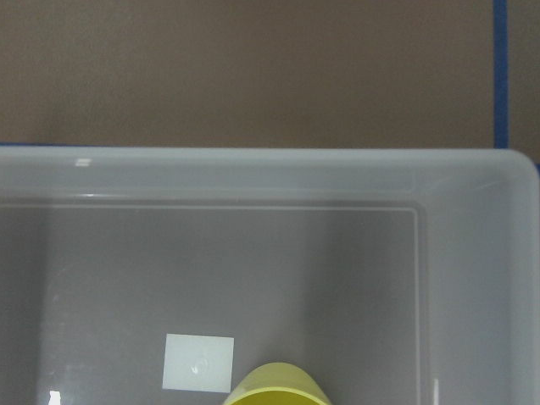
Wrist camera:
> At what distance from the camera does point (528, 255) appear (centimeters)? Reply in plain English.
Looks like 16.9 cm.
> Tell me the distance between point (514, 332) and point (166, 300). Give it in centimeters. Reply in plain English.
About 20.0 cm apart.
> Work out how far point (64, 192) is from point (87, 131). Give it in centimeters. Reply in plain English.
The distance is about 4.5 cm.
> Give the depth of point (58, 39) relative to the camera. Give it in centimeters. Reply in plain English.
The depth is 28.3 cm.
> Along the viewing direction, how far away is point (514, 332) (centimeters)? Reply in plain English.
Approximately 18.1 cm.
